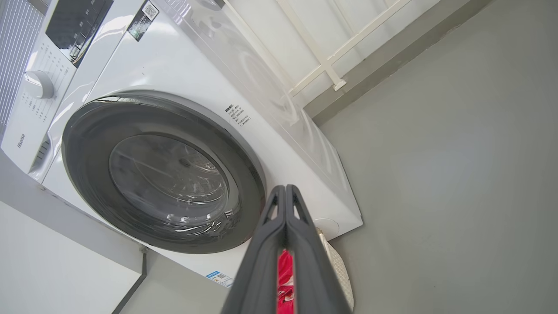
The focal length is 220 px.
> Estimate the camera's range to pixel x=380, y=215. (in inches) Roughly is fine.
about 23 inches
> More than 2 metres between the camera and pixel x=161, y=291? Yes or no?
no
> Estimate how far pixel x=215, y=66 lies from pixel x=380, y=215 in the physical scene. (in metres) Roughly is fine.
about 0.54 metres
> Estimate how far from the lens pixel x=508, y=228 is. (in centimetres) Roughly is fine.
about 37 centimetres
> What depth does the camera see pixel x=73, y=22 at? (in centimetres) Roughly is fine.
about 35 centimetres
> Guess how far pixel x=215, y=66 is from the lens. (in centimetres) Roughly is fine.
about 39 centimetres
